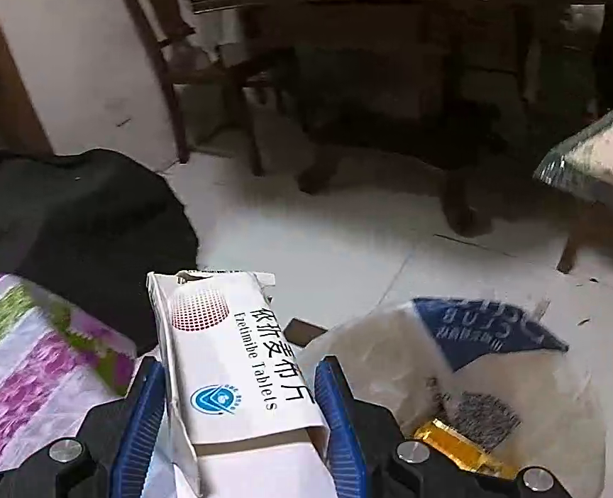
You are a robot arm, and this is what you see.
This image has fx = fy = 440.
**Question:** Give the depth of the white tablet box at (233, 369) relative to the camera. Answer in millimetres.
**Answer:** 116 millimetres

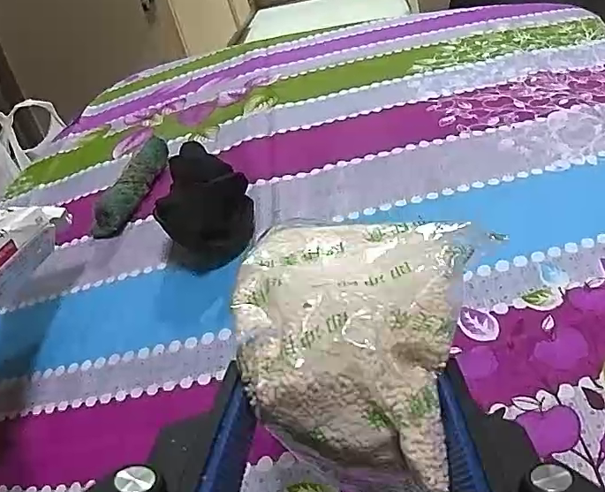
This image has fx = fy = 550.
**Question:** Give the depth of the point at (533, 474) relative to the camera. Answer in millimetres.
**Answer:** 70 millimetres

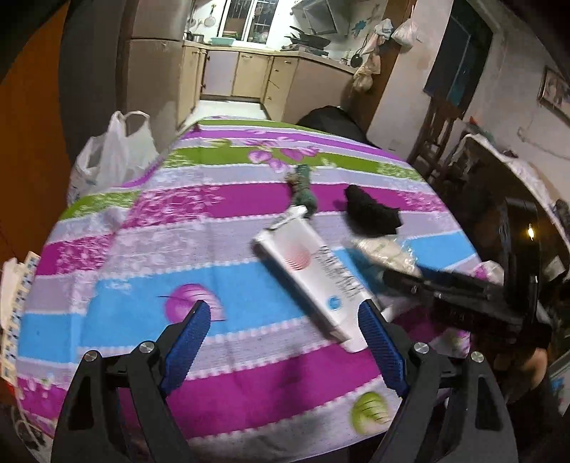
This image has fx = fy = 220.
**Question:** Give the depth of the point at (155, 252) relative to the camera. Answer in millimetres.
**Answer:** 177 millimetres

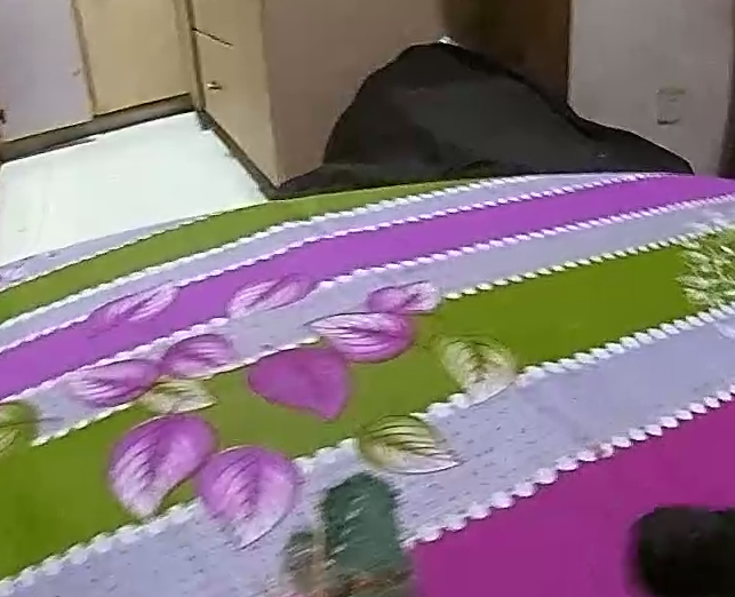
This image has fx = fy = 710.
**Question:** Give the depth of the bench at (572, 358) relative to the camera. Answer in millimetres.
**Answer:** 278 millimetres

